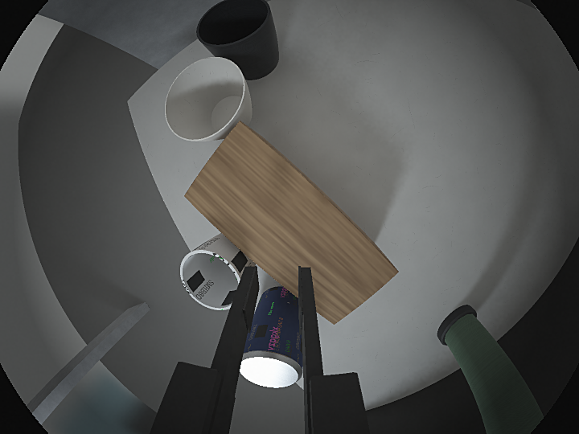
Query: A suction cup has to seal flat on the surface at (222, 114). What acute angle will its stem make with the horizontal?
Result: 90°
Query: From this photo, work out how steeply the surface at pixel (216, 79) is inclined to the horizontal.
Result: 78°
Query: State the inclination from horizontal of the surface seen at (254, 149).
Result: 0°
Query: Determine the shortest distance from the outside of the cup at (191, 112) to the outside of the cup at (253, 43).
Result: 0.5 centimetres
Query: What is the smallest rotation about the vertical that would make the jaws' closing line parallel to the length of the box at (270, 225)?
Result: 43°
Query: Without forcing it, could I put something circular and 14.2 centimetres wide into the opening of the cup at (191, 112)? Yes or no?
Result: No
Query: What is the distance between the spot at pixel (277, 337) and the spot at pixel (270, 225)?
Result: 10.8 centimetres
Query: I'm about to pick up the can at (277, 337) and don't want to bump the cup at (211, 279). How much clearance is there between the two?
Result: 3.9 centimetres
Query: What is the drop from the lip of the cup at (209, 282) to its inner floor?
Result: 8.9 centimetres
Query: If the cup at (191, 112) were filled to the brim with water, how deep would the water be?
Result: 7.5 centimetres
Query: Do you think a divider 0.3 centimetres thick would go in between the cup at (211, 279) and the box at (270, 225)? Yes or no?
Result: Yes
